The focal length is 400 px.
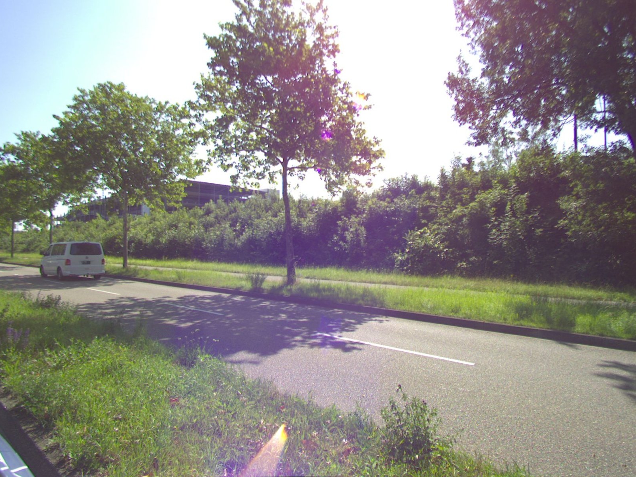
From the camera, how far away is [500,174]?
82.9 ft

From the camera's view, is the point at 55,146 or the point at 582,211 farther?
the point at 55,146

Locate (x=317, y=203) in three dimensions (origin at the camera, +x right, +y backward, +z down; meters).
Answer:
(-0.06, -30.41, -2.62)

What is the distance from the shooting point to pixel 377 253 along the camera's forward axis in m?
25.7

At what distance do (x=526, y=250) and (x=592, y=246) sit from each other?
2.68 m

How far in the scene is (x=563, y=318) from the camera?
26.0 feet

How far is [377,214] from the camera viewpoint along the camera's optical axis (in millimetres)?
27591

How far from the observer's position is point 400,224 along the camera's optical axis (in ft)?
88.8

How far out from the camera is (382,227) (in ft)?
91.2

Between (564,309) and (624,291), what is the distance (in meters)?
9.72

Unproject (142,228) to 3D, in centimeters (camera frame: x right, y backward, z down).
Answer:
(-2354, -5211, -133)

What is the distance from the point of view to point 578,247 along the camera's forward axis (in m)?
19.4

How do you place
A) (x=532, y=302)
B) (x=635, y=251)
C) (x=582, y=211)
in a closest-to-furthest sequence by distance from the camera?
(x=532, y=302), (x=582, y=211), (x=635, y=251)

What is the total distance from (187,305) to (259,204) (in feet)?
110

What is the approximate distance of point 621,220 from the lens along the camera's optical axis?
1649 cm

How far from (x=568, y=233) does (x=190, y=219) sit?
41607mm

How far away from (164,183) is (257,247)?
10682 millimetres

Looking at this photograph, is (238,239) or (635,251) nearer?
(635,251)

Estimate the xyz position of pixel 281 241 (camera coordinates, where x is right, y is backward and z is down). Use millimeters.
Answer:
(-2819, -30170, 235)

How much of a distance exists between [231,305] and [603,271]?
16217 millimetres

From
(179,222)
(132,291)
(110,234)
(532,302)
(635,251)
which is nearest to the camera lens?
(532,302)

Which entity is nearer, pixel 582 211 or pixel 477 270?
pixel 582 211

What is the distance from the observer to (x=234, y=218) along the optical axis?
3961 centimetres
